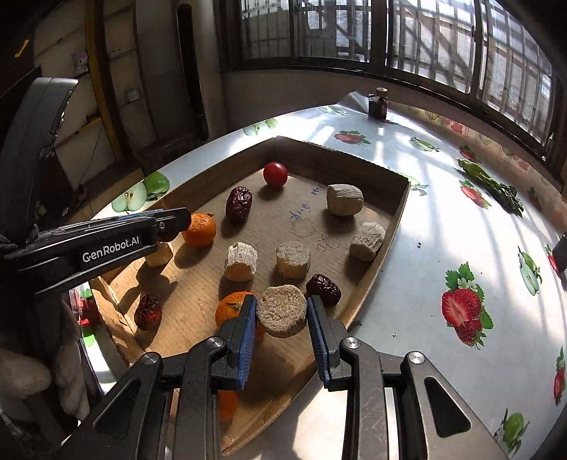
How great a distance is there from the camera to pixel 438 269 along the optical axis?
0.175 meters

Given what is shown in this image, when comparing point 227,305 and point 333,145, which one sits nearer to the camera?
point 227,305

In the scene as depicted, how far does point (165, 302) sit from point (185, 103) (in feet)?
6.448

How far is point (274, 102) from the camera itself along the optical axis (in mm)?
1419

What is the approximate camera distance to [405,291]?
164 mm

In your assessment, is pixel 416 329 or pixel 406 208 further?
pixel 406 208

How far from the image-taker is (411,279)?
17.2 cm

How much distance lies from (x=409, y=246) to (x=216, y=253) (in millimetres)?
193

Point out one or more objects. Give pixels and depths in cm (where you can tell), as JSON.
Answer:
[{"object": "date", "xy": [323, 288], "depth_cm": 15.2}, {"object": "red tomato", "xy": [275, 174], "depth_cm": 24.4}, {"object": "shallow cardboard tray", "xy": [393, 227], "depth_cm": 17.6}, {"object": "round beige chunk", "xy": [281, 311], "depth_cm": 11.2}, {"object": "glossy fruit-print cloth", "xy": [460, 230], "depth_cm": 20.8}, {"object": "green sprig", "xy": [492, 183]}]

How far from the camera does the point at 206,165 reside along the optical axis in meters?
0.307

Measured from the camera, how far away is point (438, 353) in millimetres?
123

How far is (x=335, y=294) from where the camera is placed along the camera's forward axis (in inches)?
5.91

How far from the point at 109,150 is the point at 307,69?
1.710 metres

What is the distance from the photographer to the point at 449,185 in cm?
27.9

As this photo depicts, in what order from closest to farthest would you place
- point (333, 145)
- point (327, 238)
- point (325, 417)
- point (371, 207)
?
point (325, 417)
point (327, 238)
point (371, 207)
point (333, 145)

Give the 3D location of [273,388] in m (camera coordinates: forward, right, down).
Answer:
(0.120, -0.004, 0.094)

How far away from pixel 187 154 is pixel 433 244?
1.185ft

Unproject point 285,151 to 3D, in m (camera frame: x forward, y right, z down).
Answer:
(0.296, 0.008, -0.136)
